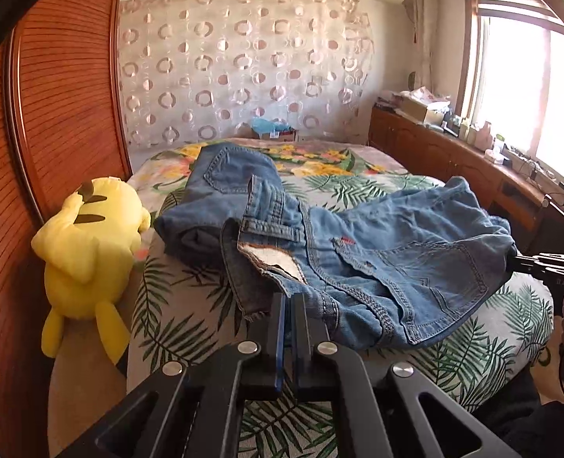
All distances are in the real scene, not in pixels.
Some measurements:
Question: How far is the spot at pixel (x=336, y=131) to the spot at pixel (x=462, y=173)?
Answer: Close to 119.3 cm.

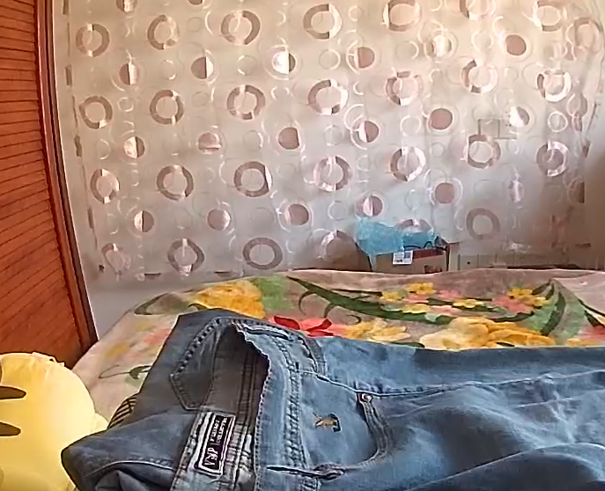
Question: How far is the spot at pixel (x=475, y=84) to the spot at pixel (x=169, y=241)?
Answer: Close to 138.1 cm.

